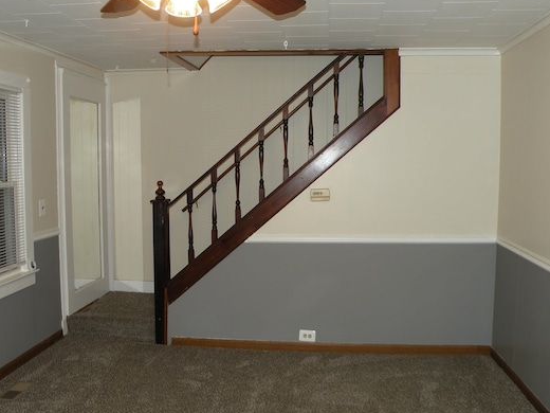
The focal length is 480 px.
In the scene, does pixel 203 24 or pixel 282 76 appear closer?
pixel 203 24

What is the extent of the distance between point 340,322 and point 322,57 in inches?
92.9

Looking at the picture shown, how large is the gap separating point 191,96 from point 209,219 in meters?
1.21

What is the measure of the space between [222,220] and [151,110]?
130cm

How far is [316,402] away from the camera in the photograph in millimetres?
3139

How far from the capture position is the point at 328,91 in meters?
4.43

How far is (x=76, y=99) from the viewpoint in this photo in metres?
4.28

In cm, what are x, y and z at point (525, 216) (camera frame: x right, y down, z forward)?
(171, 7, 332)

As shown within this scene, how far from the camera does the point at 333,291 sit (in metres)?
3.94

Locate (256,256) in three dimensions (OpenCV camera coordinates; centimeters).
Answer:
(-15, 41, 395)

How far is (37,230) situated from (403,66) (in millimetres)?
3139

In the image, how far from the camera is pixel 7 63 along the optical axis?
3366 millimetres

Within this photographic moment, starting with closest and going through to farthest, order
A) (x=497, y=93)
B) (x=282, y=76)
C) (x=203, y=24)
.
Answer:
1. (x=203, y=24)
2. (x=497, y=93)
3. (x=282, y=76)

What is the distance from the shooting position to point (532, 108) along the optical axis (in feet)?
10.5

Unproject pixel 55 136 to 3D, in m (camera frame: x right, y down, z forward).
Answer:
(-1.82, -0.58, 3.95)

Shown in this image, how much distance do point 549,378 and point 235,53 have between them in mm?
3125

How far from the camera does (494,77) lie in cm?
373

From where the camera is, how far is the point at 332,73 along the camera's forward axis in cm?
436

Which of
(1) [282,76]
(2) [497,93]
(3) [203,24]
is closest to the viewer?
(3) [203,24]

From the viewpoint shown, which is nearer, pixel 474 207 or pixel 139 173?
pixel 474 207

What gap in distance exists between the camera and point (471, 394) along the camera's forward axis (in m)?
3.24

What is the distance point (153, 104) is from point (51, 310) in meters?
2.13

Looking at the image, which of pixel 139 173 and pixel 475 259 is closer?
pixel 475 259
